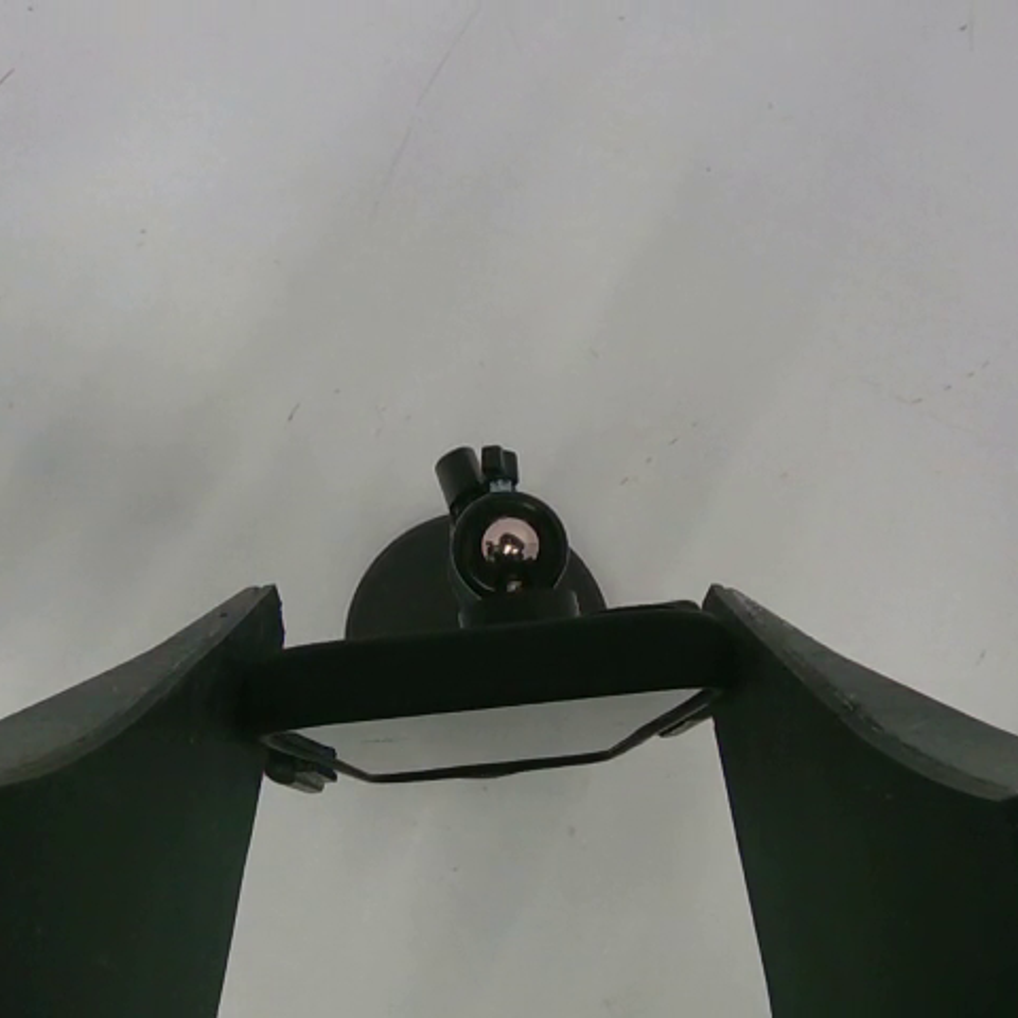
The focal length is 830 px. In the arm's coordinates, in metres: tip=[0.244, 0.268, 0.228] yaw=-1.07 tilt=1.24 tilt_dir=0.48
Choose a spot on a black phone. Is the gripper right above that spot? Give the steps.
Black phone: pixel (490, 664)
Going straight down, the gripper lands at: (476, 727)
Gap right in the picture: about -0.001 m
Gap up in the picture: about -0.013 m, ignoring height (the point only appears above the landing spot because of the viewpoint)
Picture right, in the arm's axes = (cos(yaw), sin(yaw)) = (cos(-1.07), sin(-1.07)) = (0.480, -0.877)
Picture up, in the arm's axes = (-sin(yaw), cos(yaw)) = (0.877, 0.480)
Move = gap right * picture right + gap up * picture up = -0.001 * (0.480, -0.877) + (-0.013) * (0.877, 0.480) = (-0.012, -0.005) m
Target = tip + move = (0.244, 0.268) + (-0.012, -0.005) = (0.232, 0.263) m
Length of the move = sqrt((-0.012)^2 + (-0.005)^2) = 0.013 m
Lined up (within 0.02 m)? 0.013 < 0.02, so yes
